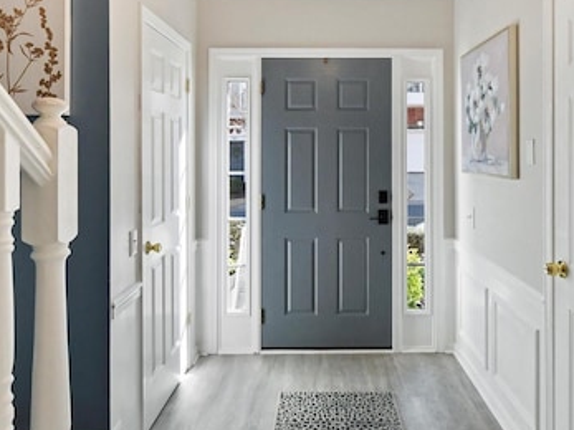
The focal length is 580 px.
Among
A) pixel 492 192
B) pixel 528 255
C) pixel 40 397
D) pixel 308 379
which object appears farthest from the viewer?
pixel 308 379

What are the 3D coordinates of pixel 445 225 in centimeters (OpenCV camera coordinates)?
(103, 7, 372)

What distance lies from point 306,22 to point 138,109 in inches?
60.8

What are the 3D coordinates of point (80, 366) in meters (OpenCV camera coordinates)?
(-0.77, 0.56, 2.34)

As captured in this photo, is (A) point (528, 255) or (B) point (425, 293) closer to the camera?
(A) point (528, 255)

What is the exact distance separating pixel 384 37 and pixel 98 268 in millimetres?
2318

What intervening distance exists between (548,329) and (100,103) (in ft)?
6.26

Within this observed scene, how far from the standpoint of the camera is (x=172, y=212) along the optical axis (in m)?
3.25

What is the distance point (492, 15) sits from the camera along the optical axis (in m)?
2.82

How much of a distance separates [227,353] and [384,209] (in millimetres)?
1384

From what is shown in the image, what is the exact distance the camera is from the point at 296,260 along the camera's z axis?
390cm

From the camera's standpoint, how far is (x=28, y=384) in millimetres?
2334

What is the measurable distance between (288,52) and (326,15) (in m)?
0.34

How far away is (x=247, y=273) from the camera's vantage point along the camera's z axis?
12.8 feet

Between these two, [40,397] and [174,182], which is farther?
[174,182]

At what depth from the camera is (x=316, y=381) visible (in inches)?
136

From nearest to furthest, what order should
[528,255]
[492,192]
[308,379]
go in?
[528,255]
[492,192]
[308,379]

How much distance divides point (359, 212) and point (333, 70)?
0.95 meters

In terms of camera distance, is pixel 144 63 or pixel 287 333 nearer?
pixel 144 63

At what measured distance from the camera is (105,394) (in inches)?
92.2

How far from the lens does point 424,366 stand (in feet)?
11.9

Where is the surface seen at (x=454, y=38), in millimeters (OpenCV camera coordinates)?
(1080, -1135, 3588)

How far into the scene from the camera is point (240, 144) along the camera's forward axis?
12.6ft
